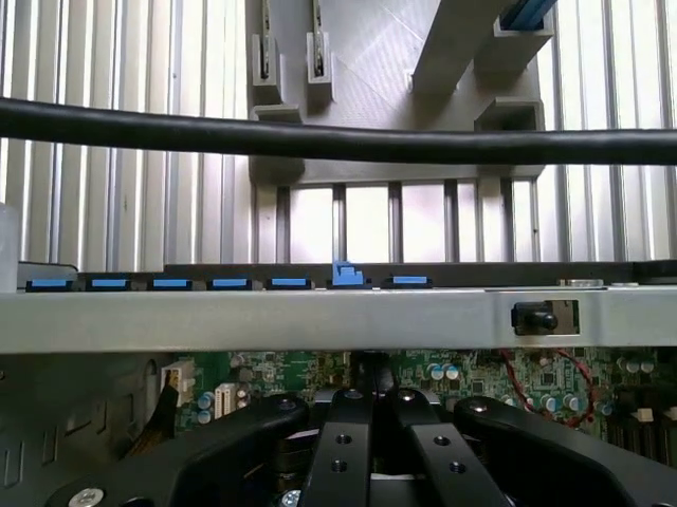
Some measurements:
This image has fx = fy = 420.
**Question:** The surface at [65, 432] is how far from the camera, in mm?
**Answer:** The depth is 170 millimetres.

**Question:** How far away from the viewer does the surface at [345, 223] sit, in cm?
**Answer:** Roughly 29.0 centimetres from the viewpoint.

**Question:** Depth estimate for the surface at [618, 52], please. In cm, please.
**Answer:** Close to 30.5 centimetres.

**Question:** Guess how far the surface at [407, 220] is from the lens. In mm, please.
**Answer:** Close to 292 millimetres.

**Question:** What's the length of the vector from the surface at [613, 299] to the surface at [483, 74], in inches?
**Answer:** Approximately 9.0 inches.

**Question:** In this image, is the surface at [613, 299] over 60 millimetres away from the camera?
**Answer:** Yes.

